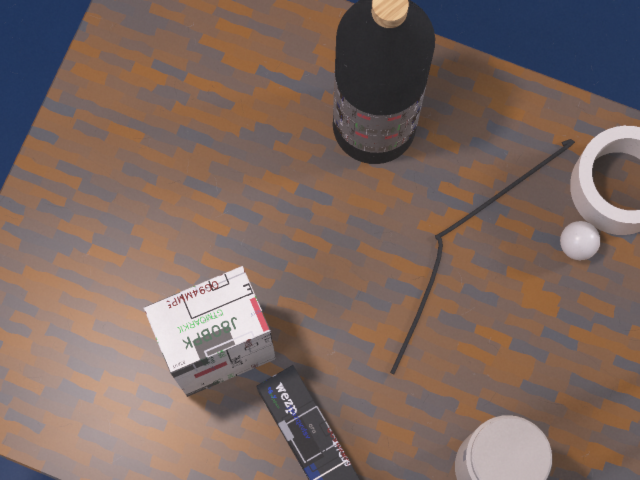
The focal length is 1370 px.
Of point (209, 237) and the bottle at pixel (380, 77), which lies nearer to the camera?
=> bottle at pixel (380, 77)
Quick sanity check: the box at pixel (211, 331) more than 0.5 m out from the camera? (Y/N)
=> Y.
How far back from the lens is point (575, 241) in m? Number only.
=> 1.37
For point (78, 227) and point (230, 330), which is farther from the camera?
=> point (78, 227)
